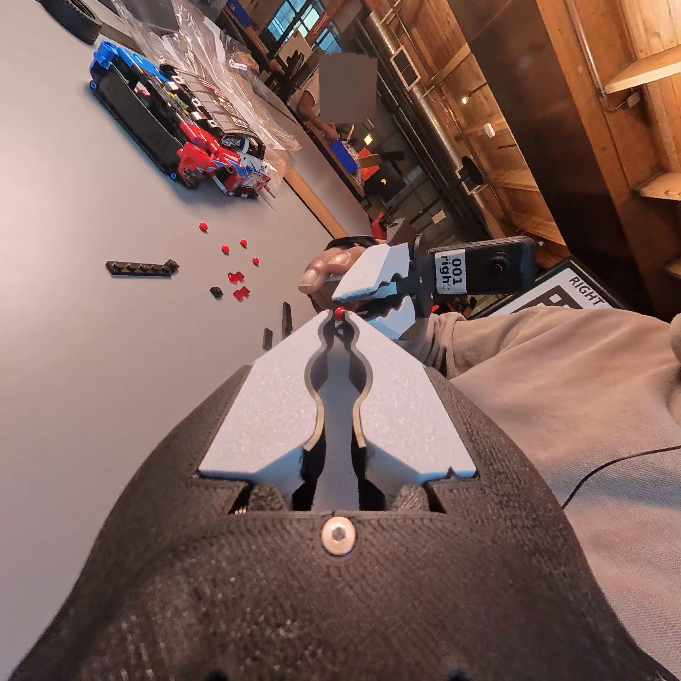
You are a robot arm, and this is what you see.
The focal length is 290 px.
the small red round stud at 339,313 depth (centimeters) = 13.5
camera-nearest of the surface at 553,187 and the truck model at 177,125 = truck model at 177,125
distance from camera to the surface at 604,571 (centimeters) = 17.9
3D distance between the truck model at 177,125 and the small red round stud at 339,313 (centimeters) = 27.9
true distance the surface at 472,276 to the surface at 428,20 (centimeters) = 710.6
depth offset the surface at 538,117 relative to the surface at 575,369 (centimeters) = 301.5
